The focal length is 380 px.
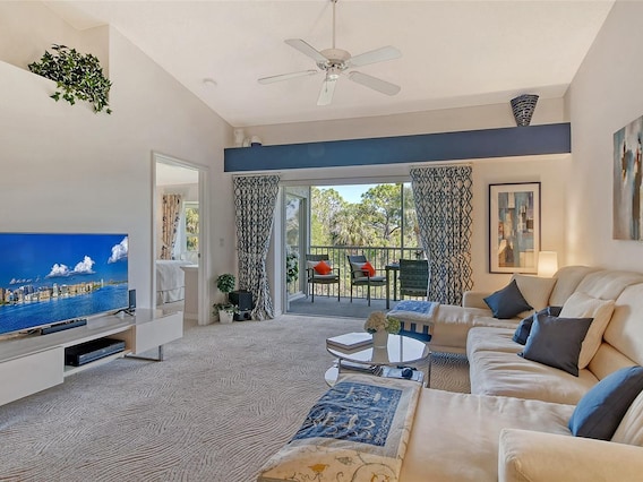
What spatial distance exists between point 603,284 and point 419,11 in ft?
8.52

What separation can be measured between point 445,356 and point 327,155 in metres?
2.90

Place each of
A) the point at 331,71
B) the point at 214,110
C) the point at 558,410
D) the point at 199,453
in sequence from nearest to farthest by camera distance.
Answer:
the point at 558,410 < the point at 199,453 < the point at 331,71 < the point at 214,110

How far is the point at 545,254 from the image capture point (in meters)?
4.38

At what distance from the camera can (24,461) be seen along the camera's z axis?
2.07 meters

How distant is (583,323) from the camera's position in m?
2.33

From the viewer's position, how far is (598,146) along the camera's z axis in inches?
136

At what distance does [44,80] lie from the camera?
10.1ft

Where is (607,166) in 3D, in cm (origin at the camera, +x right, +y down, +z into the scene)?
(242, -63, 327)

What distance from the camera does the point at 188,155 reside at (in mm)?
4808

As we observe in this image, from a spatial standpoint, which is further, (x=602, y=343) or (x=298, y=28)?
(x=298, y=28)

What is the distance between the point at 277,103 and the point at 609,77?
11.4 ft

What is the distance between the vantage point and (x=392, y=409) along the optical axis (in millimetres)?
1622

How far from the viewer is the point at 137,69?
3.97 m

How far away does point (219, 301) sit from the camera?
543 centimetres

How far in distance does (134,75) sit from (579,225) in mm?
4906

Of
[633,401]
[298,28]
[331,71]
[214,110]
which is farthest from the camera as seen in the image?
[214,110]

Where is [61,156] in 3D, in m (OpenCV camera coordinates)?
(-2.21, -0.72, 3.22)

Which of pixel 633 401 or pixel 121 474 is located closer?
pixel 633 401

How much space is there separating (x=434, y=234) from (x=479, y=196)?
75 centimetres

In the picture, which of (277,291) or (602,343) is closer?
(602,343)

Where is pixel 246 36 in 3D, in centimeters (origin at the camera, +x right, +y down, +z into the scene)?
(-73, -199, 370)

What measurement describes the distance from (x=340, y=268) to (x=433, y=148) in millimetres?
3470
